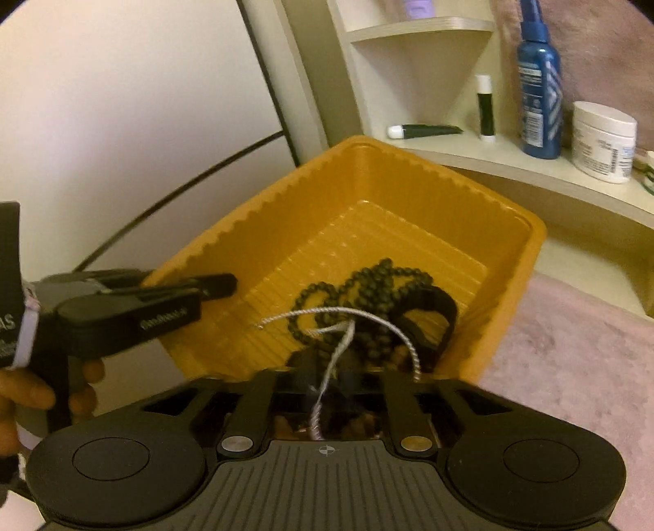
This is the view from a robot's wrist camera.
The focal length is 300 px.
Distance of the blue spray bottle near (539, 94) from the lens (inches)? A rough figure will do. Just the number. 7
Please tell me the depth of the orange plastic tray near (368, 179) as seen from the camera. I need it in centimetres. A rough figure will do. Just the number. 32
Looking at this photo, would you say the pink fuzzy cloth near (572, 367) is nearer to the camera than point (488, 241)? Yes
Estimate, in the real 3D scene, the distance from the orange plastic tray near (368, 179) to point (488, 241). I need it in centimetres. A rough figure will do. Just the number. 14
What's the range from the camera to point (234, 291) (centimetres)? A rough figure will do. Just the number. 24
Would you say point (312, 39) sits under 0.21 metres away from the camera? No
